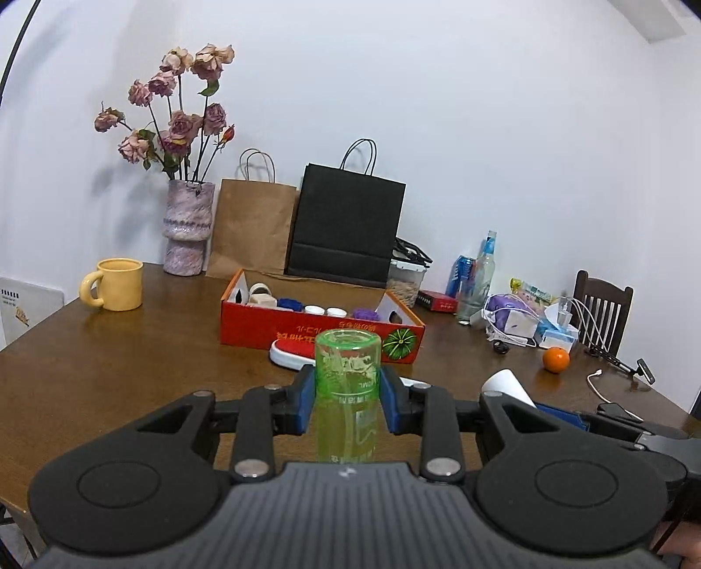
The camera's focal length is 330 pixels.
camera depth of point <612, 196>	1.03 m
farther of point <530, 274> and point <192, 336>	point <530, 274>
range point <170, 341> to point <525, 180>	1.11 m
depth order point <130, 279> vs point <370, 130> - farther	point <370, 130>
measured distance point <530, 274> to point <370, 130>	0.74 m
